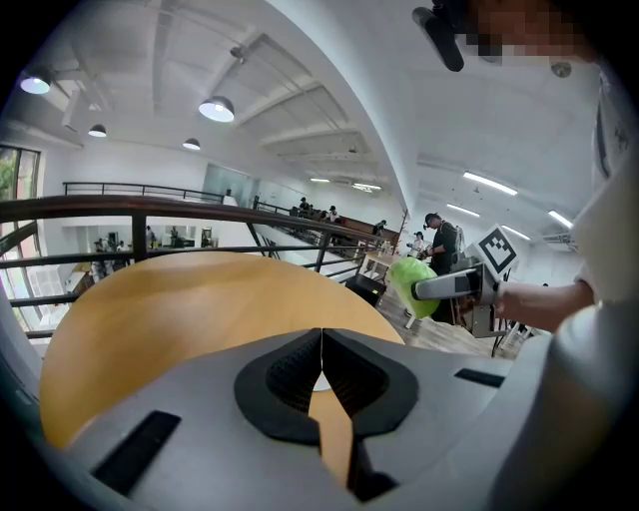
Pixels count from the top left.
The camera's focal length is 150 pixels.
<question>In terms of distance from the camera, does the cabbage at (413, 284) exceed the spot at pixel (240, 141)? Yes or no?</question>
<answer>No.</answer>
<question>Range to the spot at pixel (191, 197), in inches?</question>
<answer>That's 169.4 in.</answer>
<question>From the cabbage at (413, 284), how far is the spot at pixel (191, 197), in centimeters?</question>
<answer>About 670.3 cm apart.</answer>
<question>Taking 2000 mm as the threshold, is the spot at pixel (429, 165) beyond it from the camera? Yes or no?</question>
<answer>Yes.</answer>
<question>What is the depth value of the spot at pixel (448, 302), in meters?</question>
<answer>Estimated at 0.191 m.</answer>
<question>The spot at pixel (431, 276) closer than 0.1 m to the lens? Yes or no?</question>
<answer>No.</answer>
